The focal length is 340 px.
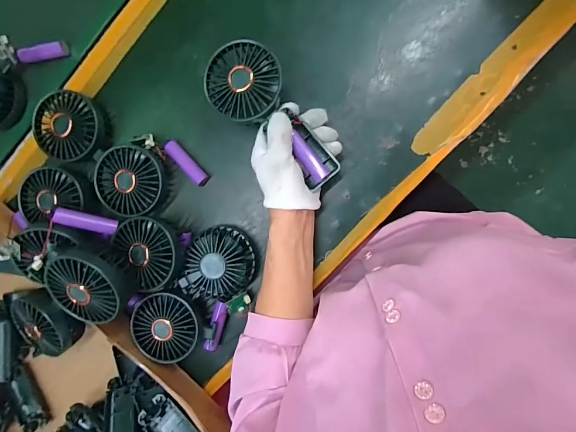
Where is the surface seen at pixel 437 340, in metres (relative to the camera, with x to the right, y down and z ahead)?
(0.112, 0.093, 0.254)

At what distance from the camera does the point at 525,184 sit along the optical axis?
3.381 ft

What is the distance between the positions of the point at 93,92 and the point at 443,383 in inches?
19.93

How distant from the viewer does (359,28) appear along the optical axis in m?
0.410

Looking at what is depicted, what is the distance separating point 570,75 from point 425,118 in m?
0.887

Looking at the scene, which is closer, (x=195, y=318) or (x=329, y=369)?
(x=329, y=369)

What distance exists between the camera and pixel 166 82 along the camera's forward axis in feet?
1.433

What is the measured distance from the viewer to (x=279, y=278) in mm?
381

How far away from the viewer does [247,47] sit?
36.7 cm

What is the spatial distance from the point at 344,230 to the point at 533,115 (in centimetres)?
93.9

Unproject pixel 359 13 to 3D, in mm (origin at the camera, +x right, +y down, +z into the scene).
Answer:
(86, -246, 410)

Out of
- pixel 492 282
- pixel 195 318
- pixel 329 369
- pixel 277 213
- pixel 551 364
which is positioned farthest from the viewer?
pixel 195 318

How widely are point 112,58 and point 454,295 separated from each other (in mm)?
487

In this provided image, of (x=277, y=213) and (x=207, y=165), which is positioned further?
(x=207, y=165)

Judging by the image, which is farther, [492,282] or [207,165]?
[207,165]

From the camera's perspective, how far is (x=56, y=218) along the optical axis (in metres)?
0.378

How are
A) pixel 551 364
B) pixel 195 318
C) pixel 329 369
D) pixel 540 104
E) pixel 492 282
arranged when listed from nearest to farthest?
pixel 551 364 → pixel 492 282 → pixel 329 369 → pixel 195 318 → pixel 540 104

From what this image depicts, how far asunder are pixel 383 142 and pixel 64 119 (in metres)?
0.392

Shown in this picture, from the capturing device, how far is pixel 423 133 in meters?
0.407

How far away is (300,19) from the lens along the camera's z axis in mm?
418

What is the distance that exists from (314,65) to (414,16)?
0.129 m

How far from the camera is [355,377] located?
0.914ft

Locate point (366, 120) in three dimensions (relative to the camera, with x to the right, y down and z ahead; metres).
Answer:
(0.096, -0.117, 0.413)
